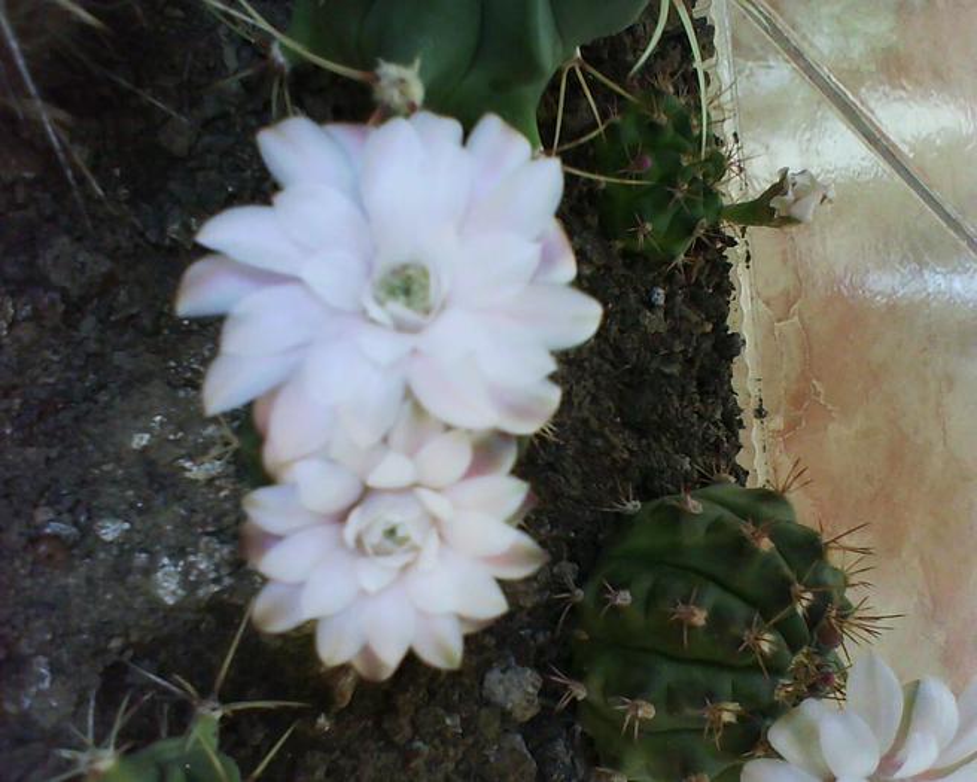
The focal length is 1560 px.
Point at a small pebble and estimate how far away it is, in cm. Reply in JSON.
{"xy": [514, 690], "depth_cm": 35.5}
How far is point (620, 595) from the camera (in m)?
0.335
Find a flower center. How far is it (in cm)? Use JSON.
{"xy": [389, 529], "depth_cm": 25.0}
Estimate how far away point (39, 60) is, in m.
0.300
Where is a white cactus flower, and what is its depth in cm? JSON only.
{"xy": [392, 282], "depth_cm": 24.1}
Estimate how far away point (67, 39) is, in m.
0.303
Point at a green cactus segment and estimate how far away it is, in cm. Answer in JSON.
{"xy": [705, 633], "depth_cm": 32.1}
